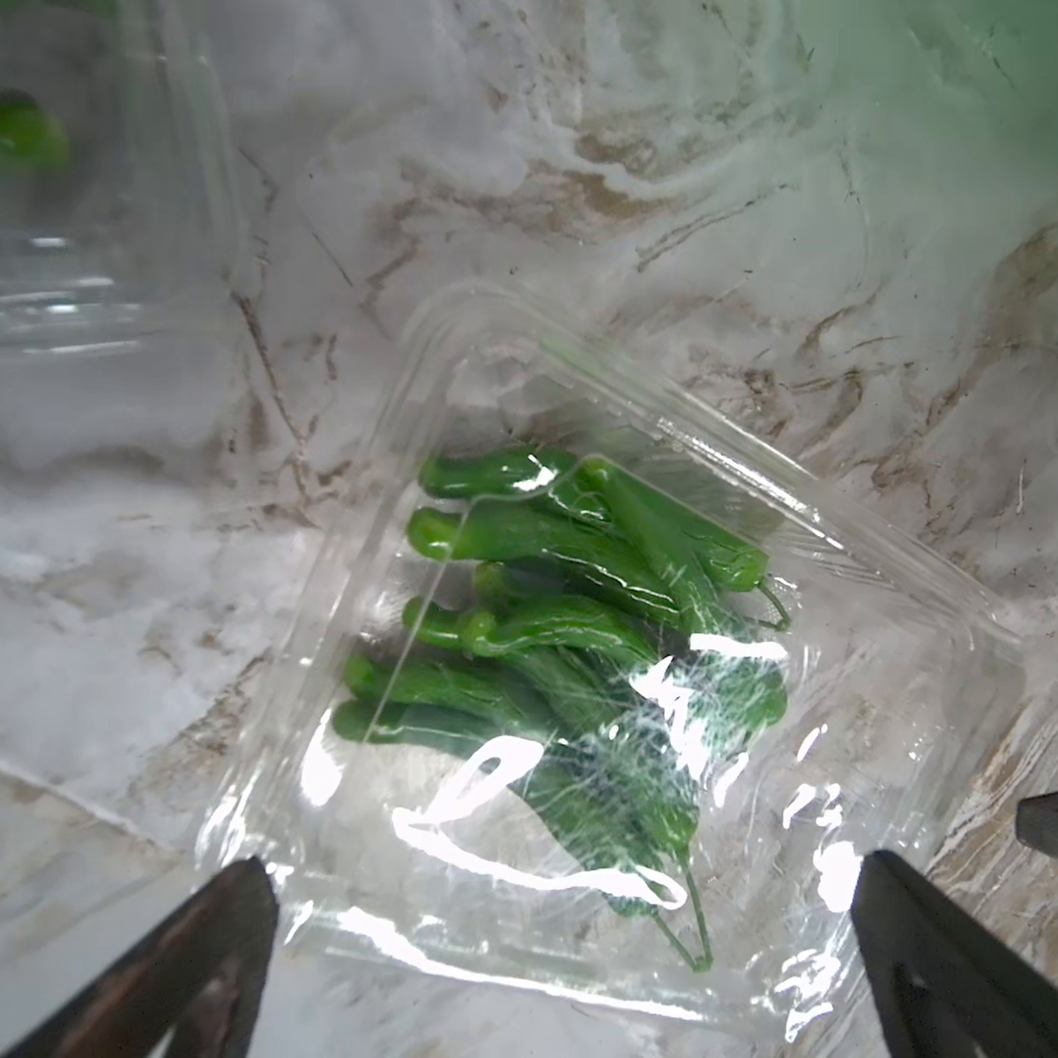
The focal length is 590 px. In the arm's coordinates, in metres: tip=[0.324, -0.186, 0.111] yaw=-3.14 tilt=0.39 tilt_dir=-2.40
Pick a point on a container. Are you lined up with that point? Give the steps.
Container: at (427, 875)
Going straight down, the gripper lands at: (482, 666)
Gap right in the picture: about -0.019 m
Gap up in the picture: about -0.072 m
Picture right, in the arm's axes = (cos(yaw), sin(yaw)) = (cos(-3.14), sin(-3.14)) = (-1.000, -0.002)
Picture up, in the arm's axes = (-sin(yaw), cos(yaw)) = (0.002, -1.000)
Move = gap right * picture right + gap up * picture up = -0.019 * (-1.000, -0.002) + (-0.072) * (0.002, -1.000) = (0.019, 0.072) m
Goal = tip + move = (0.324, -0.186) + (0.019, 0.072) = (0.343, -0.114) m
Length of the move = sqrt(0.019^2 + 0.072^2) = 0.074 m
Lined up (within 0.02 m)? 0.074 >= 0.02, so no
